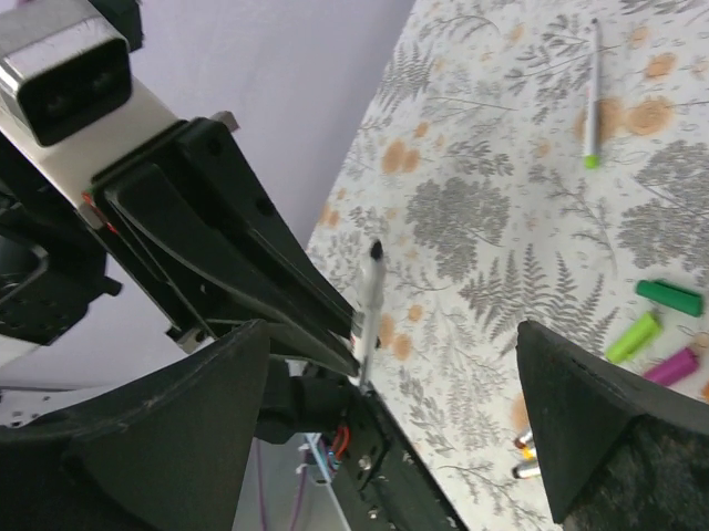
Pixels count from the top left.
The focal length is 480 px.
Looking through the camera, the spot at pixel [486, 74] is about 49.3cm away.
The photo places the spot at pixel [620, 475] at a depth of 7.6cm.
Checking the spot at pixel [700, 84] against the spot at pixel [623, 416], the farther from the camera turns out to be the spot at pixel [700, 84].
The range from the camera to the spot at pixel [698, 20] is 31.7cm.
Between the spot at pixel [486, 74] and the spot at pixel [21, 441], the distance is 52.0cm.
